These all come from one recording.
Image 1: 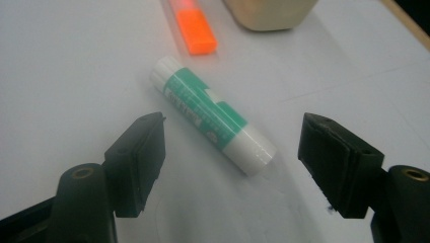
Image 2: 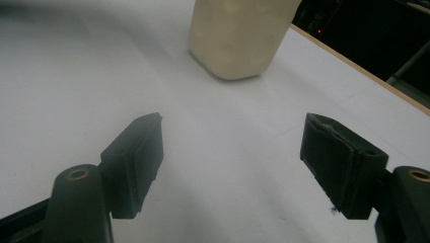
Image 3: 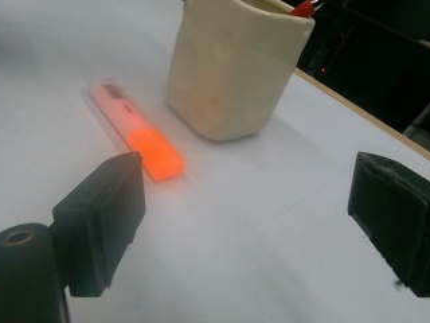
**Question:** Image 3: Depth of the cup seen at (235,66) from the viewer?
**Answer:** The distance between the lens and the cup seen at (235,66) is 20.0 centimetres.

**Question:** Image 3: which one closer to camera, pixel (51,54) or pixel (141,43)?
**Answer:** Looking at pixel (51,54) and pixel (141,43), the camera sits closer to pixel (51,54).

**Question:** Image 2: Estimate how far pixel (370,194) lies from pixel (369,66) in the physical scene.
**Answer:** Going straight from pixel (369,66) to pixel (370,194) covers 166.6 centimetres.

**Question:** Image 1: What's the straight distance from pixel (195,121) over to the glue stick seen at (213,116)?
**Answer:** The Euclidean distance from pixel (195,121) to the glue stick seen at (213,116) measures 1.5 centimetres.

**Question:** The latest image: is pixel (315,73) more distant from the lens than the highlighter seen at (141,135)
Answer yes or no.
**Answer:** yes

